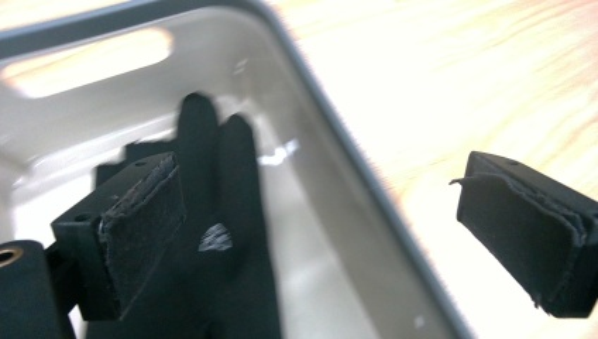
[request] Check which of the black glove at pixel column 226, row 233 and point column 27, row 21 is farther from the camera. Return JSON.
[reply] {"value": "point column 27, row 21"}
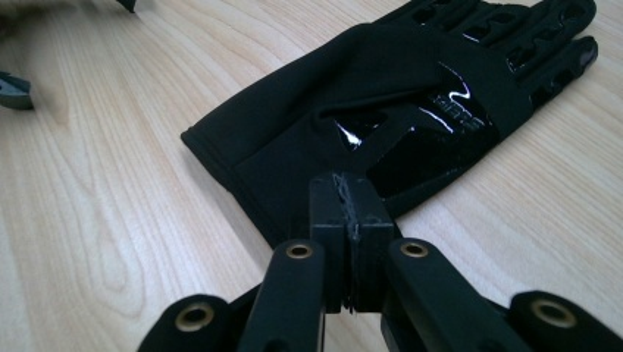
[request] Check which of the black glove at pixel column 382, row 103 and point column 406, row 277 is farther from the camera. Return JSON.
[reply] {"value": "black glove at pixel column 382, row 103"}
